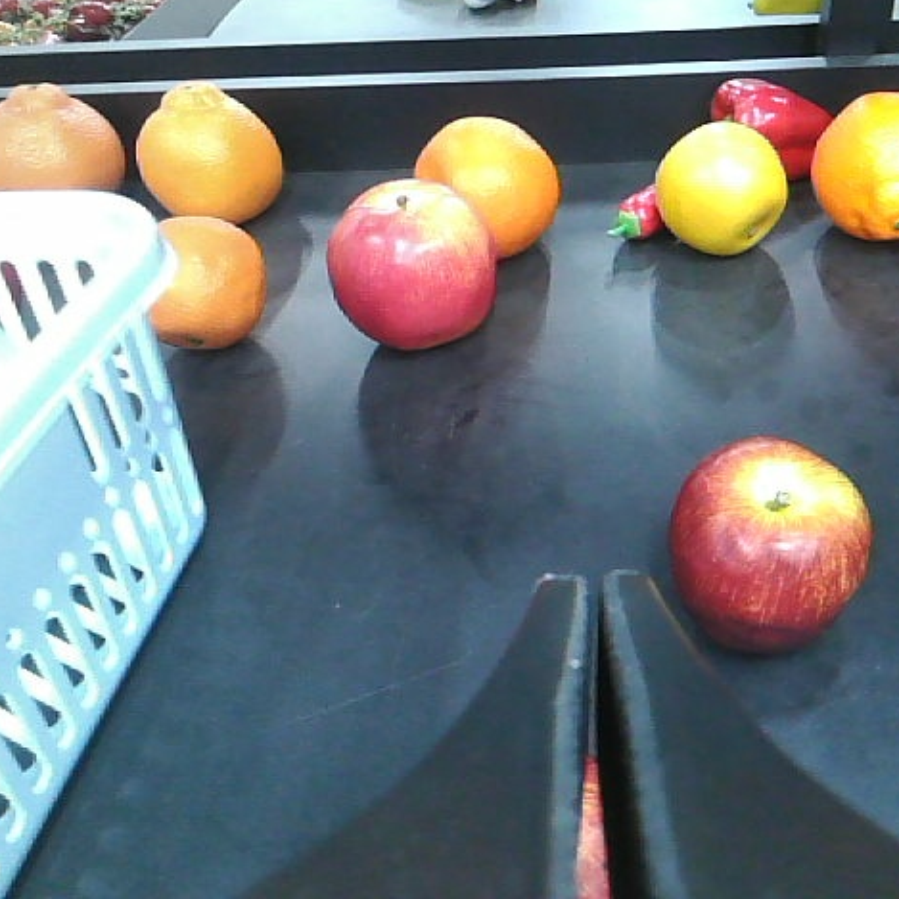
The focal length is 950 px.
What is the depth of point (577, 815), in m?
0.07
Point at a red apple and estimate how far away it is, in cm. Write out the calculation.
Position in the image: (771, 539)
Opposite edges: (699, 622), (831, 465)
Apparent span = sqrt((831 - 699)**2 + (622 - 465)**2) = 205 px
Actual span ~ 7.7 cm
Distance from the camera = focal length * actual span / apparent span = 950 * 7.7 / 205 = 35.7 cm
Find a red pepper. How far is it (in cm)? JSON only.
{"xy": [771, 114], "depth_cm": 69.6}
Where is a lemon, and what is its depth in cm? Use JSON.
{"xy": [721, 188], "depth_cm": 59.4}
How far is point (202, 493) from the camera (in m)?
0.48
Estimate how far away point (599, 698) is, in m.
0.11
